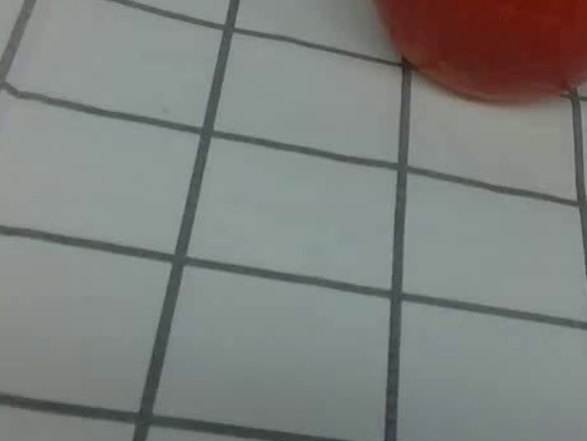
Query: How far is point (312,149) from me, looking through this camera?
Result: Approximately 28.7 centimeters.
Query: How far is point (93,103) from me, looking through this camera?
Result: Approximately 28.1 centimeters.
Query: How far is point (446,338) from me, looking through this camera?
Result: Approximately 25.4 centimeters.
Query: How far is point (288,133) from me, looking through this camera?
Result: Approximately 28.8 centimeters.
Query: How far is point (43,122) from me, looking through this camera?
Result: Approximately 27.3 centimeters.
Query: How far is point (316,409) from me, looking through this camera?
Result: Approximately 23.4 centimeters.
